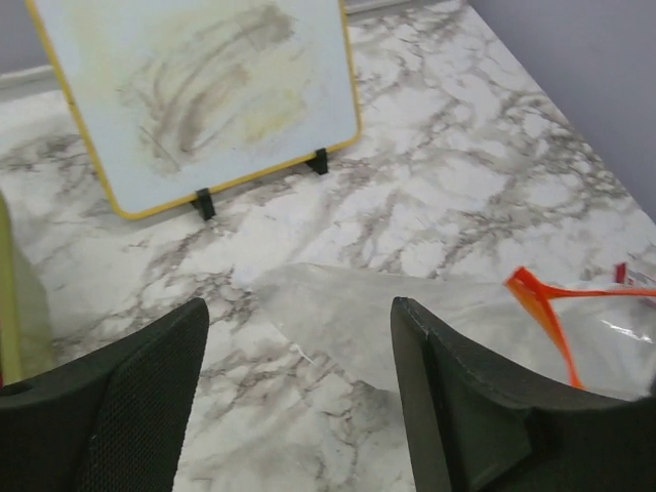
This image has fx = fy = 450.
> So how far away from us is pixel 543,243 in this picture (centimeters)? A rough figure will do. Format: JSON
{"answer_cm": 59}
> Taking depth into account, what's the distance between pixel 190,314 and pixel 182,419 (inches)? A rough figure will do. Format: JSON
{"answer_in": 1}
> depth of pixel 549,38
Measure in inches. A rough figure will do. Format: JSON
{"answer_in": 29}
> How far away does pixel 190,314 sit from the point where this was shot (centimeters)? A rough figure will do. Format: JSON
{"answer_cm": 13}
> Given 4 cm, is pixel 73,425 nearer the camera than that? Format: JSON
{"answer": false}
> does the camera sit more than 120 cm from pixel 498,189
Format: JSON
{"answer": false}
